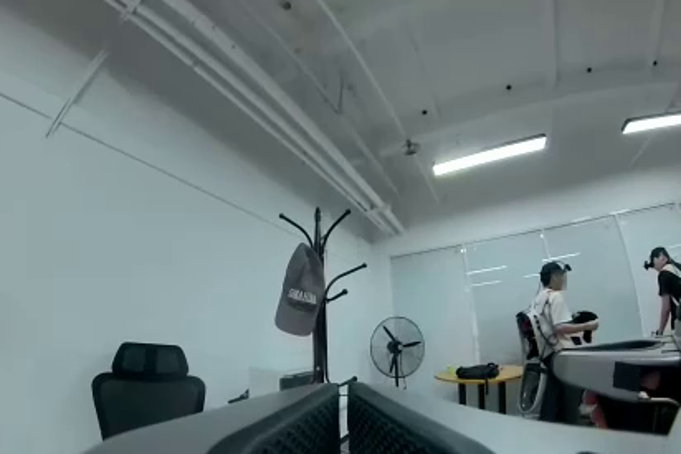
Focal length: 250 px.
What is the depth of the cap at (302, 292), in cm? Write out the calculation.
True size ≈ 27.7 cm
Endpoints: (292, 334), (313, 251)
Size in pixels = sqrt((313 - 292)^2 + (334 - 251)^2) = 86 px
Distance from the camera = focal length * true size / size in pixels = 250 * 27.7 / 86 = 80.5 cm
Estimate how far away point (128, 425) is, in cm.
82.6
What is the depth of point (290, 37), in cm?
196.7
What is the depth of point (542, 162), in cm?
310.7
